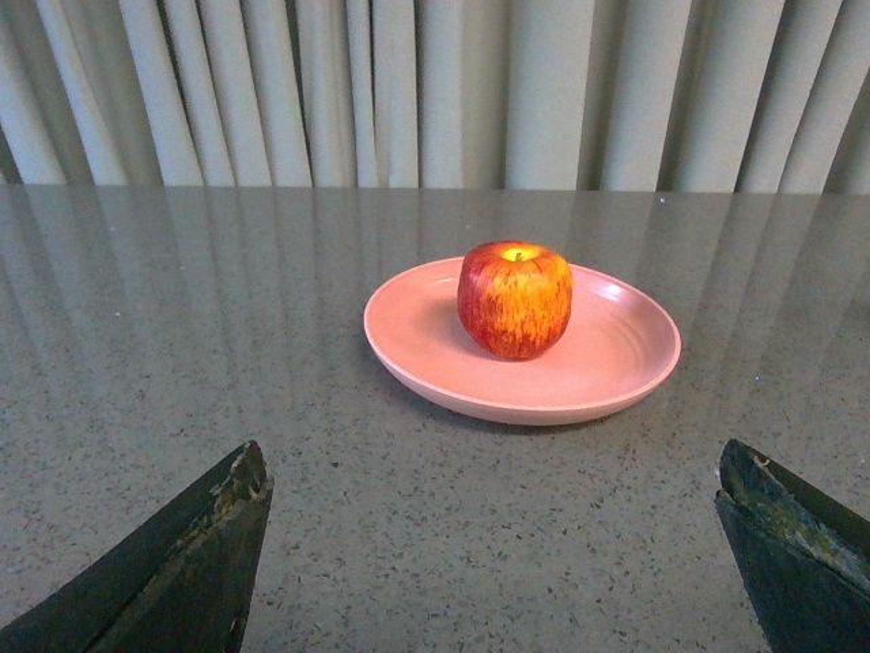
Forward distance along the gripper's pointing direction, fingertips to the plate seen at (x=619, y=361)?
Around 0.207m

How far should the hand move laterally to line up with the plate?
Right by 0.107m

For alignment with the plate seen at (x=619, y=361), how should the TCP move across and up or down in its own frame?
Right by 0.107m; down by 0.114m

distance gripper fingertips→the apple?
Around 0.214m

